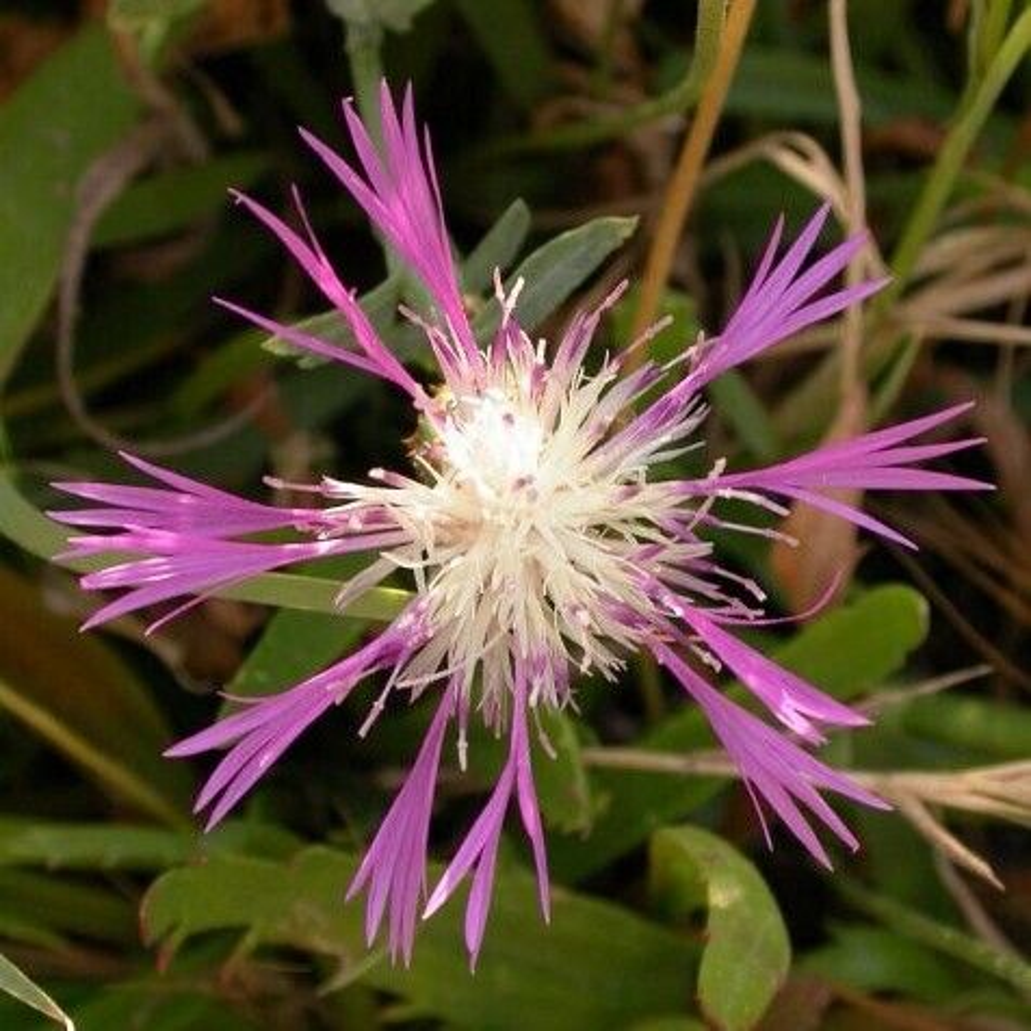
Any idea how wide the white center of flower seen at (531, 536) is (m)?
0.018 m
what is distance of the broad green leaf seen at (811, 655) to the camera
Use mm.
181 mm
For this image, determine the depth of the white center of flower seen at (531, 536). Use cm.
14.7 cm
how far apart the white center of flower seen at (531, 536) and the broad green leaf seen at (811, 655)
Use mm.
39 mm
